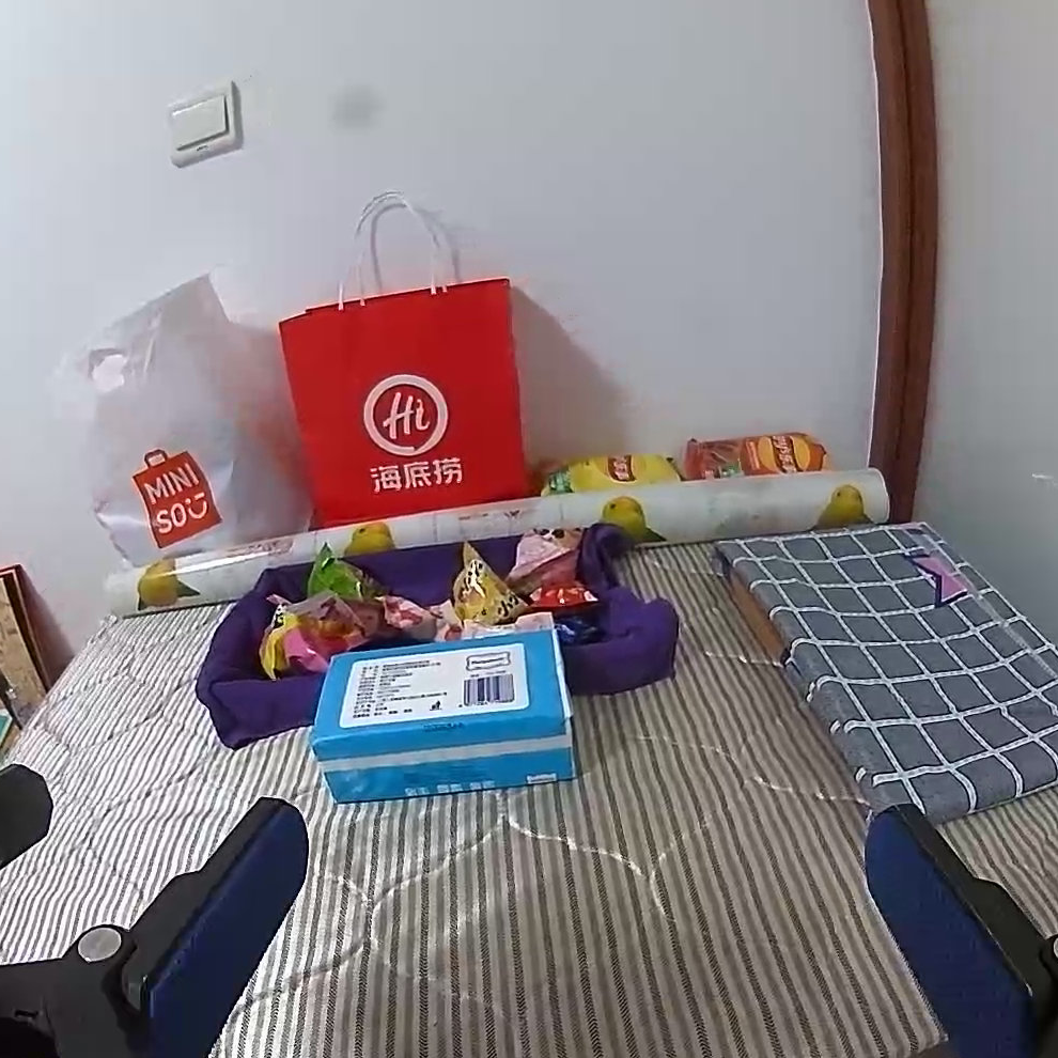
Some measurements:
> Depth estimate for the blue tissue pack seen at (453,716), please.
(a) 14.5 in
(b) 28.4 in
a
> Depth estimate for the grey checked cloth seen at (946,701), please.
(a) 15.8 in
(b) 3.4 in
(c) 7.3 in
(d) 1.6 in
a
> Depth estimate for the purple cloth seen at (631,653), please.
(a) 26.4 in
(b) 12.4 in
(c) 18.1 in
c
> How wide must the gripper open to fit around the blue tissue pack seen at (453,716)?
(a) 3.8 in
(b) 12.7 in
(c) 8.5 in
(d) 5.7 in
a
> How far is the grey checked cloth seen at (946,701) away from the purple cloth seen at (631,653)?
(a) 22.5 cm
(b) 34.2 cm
a
